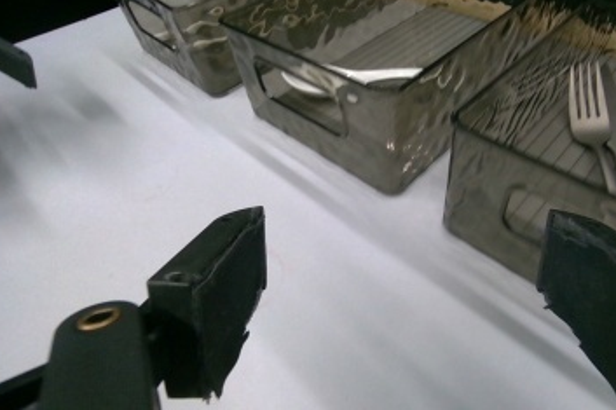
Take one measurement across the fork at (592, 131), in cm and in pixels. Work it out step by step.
Real size ≈ 2.3 cm
Edges: (573, 135), (609, 128)
Apparent size = √((609 − 573)² + (135 − 128)²) = 37 px
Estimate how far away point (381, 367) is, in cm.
17.2
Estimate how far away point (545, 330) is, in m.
0.176
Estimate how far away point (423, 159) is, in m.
0.237
